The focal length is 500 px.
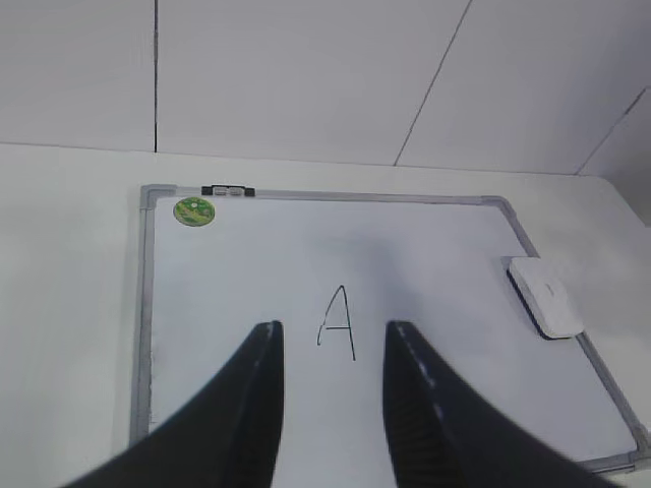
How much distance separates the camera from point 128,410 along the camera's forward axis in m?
0.496

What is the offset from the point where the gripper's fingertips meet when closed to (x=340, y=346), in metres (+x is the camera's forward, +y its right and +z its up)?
(0.474, 0.015, -0.106)

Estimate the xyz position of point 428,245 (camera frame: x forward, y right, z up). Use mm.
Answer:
(748, 154, -27)

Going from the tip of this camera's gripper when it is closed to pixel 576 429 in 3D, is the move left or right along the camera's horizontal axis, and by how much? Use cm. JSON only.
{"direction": "right", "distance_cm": 29.4}

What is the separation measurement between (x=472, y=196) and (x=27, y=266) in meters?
0.664

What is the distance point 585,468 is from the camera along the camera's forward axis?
22.39 inches

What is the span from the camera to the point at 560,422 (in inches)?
23.55

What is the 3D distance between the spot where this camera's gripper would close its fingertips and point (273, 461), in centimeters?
2.4

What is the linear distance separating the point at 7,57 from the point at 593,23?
781 mm

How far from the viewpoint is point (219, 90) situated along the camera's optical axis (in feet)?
2.265

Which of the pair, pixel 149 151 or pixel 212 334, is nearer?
pixel 212 334

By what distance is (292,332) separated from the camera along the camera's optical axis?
591 mm

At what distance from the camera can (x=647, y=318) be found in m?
0.764

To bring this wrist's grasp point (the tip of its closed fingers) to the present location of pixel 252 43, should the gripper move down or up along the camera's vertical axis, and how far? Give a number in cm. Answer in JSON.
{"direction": "up", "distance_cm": 27.3}

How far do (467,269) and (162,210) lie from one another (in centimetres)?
43.7

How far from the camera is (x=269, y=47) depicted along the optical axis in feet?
2.153

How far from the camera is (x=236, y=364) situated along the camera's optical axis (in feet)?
0.307

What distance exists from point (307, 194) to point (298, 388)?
30.9 cm

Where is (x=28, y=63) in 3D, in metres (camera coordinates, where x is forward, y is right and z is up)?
(0.612, -0.359, 0.199)

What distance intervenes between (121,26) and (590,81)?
701 millimetres

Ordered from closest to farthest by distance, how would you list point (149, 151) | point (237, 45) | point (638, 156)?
point (237, 45), point (149, 151), point (638, 156)

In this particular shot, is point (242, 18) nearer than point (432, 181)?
Yes

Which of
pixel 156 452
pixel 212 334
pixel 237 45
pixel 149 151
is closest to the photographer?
pixel 156 452

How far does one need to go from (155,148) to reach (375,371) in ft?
1.481

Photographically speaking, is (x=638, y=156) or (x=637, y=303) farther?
(x=638, y=156)

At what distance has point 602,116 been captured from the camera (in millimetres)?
878

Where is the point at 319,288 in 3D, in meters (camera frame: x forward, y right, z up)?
(0.643, -0.007, -0.079)
